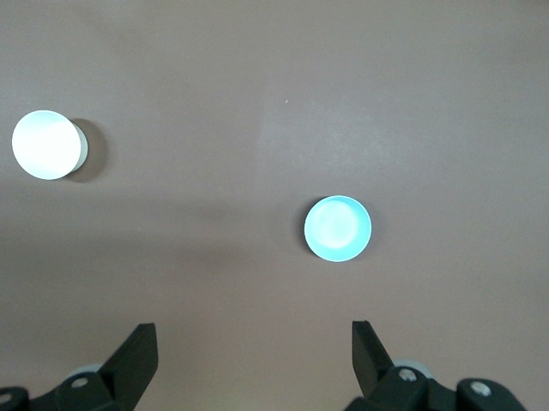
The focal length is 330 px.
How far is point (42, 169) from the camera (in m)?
0.60
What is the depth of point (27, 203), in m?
0.64
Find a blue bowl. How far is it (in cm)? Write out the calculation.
Pixel: (338, 223)
Endpoints: (304, 228), (371, 228)
Apparent size = 371 - 304 = 67 px
Physical size ≈ 12.0 cm
Distance = focal length · physical size / apparent size = 330 · 12.0 / 67 = 59.1 cm
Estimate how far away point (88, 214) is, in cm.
63.7
